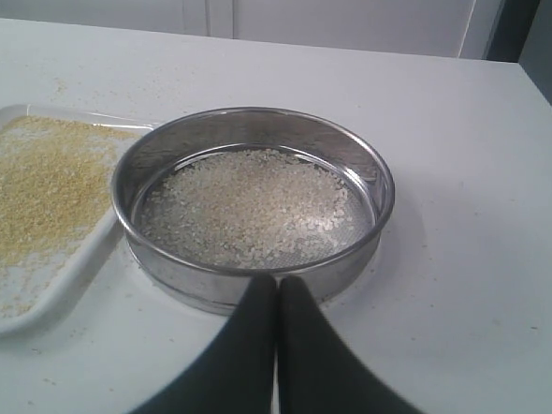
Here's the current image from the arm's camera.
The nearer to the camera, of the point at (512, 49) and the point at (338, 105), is the point at (338, 105).
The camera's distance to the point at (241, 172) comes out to 16.7 inches.
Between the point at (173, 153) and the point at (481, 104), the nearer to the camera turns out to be the point at (173, 153).
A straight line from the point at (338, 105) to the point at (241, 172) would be 7.5 inches long.
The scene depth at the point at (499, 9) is 35.6 inches.
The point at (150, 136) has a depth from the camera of 15.3 inches.
